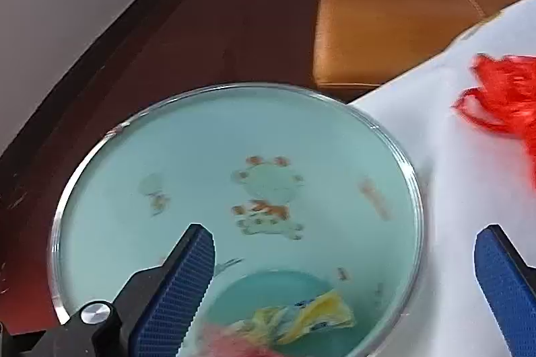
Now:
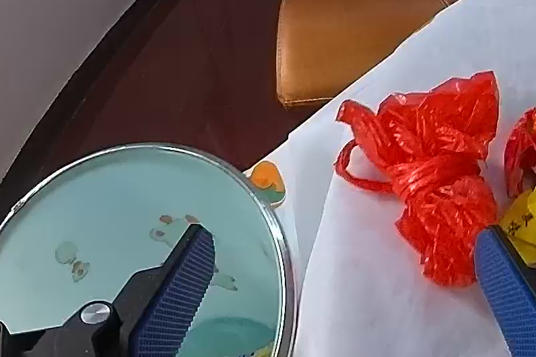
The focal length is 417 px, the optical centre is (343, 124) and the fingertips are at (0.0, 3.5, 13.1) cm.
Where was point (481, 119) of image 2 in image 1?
out of view
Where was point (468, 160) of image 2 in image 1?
out of view
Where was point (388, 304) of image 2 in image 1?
[510, 208]
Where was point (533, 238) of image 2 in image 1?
out of view
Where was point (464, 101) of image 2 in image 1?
out of view
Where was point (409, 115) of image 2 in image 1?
[524, 69]
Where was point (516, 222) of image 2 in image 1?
out of view
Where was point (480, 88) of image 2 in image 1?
out of view
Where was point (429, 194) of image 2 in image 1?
out of view
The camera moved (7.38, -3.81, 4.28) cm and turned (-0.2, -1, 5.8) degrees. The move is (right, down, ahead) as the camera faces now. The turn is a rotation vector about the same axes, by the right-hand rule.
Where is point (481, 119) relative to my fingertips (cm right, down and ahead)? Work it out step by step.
Match in image 1: out of view, so can't triangulate
Depth ≈ 16.3 cm
Right of the camera ≈ 5.6 cm
Down from the camera ≈ -0.2 cm
Offset = (right, down, depth) - fingertips = (5.6, -0.2, 16.3) - (0.0, 3.5, 13.1) = (5.6, -3.7, 3.2) cm
Between the fingers? no
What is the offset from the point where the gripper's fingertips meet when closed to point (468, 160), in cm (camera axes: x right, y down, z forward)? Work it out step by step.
Match in image 1: out of view, so can't triangulate
Depth ≈ 15.7 cm
Right of the camera ≈ 4.9 cm
Down from the camera ≈ 1.4 cm
Offset = (right, down, depth) - fingertips = (4.9, 1.4, 15.7) - (0.0, 3.5, 13.1) = (4.9, -2.1, 2.6) cm
Between the fingers? no
